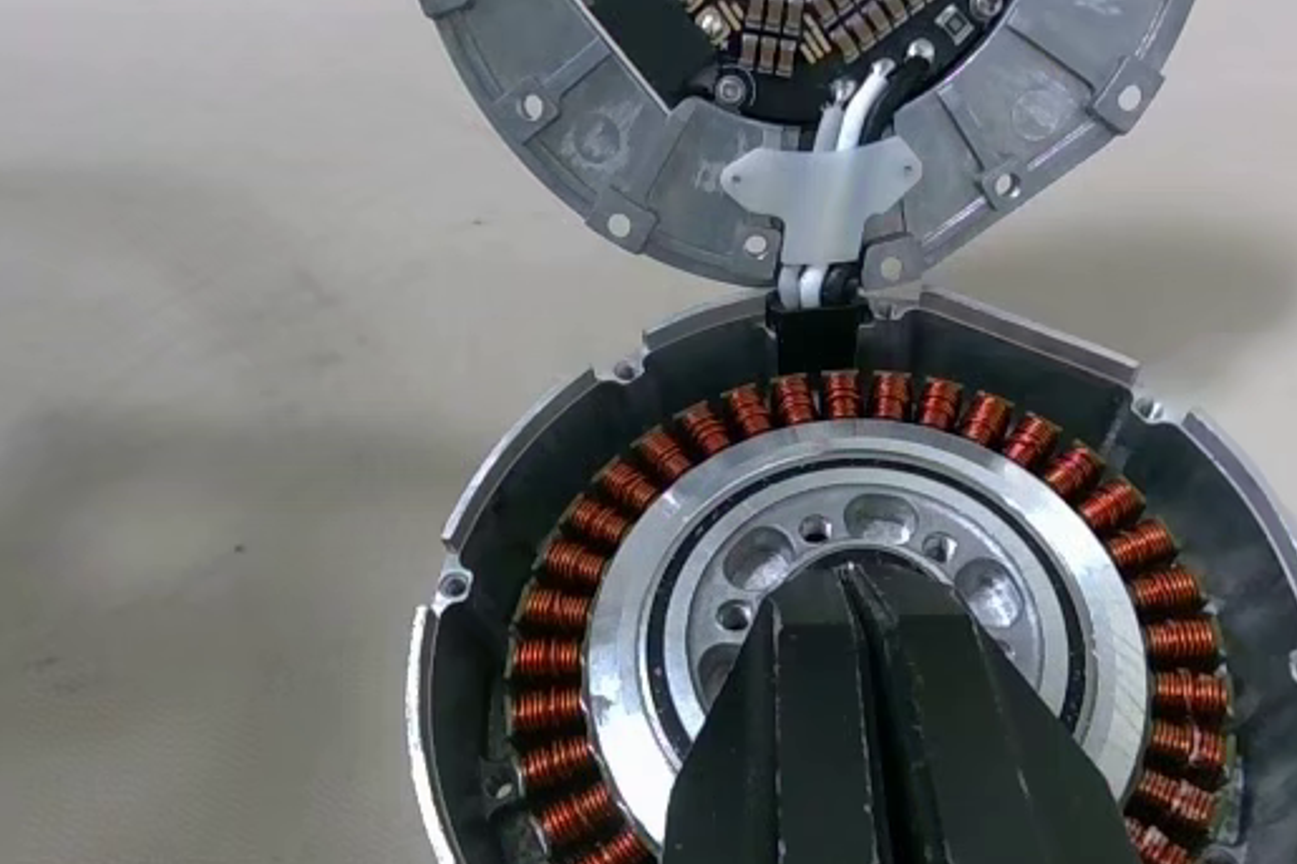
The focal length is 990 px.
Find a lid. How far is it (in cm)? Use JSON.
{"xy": [651, 39], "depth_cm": 11.3}
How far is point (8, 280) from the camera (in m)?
0.17
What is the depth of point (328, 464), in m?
0.15
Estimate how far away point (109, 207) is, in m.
0.18
